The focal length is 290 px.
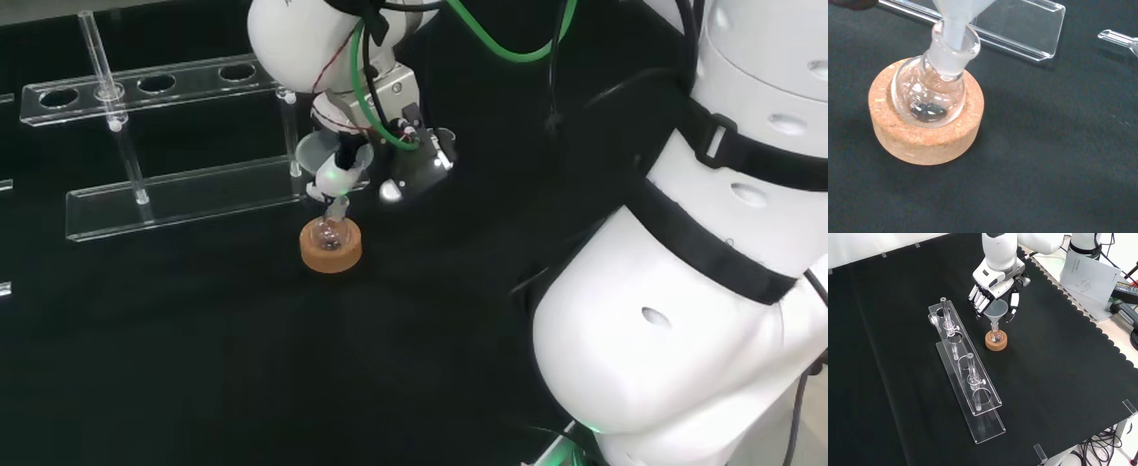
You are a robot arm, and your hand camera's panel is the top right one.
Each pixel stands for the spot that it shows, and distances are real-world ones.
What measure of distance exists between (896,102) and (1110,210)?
0.167m

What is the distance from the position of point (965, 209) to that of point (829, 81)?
14.2cm

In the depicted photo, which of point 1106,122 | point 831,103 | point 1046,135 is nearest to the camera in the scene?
point 831,103

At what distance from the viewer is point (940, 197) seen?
0.639ft

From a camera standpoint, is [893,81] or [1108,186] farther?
[1108,186]

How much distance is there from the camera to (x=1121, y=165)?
240 mm

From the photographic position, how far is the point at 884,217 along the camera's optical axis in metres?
0.181

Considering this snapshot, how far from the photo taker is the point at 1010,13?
0.319 m

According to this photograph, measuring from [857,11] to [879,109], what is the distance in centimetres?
14.0

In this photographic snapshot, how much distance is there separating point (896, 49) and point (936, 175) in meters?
0.124

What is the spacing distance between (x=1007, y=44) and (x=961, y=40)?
0.142 meters

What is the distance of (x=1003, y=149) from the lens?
0.740 feet

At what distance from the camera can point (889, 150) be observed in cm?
19.9

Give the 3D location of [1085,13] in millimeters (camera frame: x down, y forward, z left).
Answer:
(-124, 357, -120)

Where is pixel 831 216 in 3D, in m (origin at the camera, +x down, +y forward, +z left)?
(0.058, 0.175, 0.090)

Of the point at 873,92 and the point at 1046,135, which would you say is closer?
the point at 873,92

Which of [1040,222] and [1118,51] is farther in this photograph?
[1118,51]

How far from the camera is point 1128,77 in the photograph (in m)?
0.305

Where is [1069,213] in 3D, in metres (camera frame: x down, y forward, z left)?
(0.066, 0.207, -0.059)

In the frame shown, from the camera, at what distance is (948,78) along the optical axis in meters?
0.178

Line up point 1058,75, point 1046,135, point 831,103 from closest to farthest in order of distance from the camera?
point 831,103
point 1046,135
point 1058,75

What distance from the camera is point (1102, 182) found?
226 millimetres

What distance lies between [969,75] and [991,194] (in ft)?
0.287
